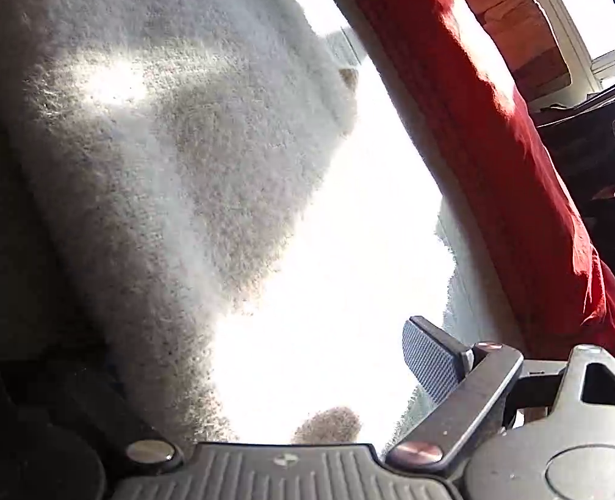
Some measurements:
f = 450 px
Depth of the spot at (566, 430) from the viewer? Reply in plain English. Looking through the camera, the spot at (566, 430) is about 0.060 m away.
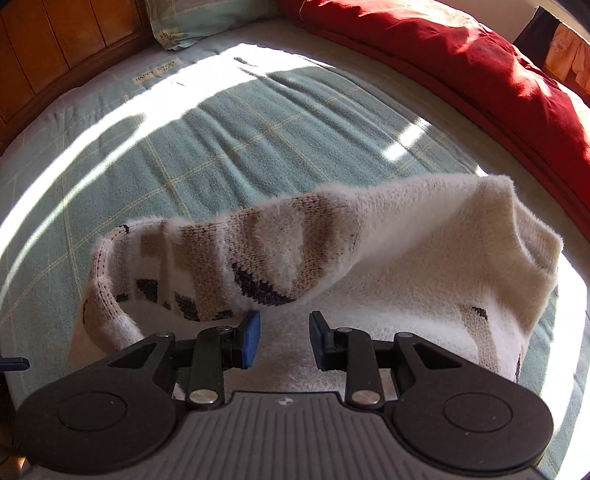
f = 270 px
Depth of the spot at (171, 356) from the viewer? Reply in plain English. Looking through the camera, the spot at (171, 356) is about 0.080 m away.
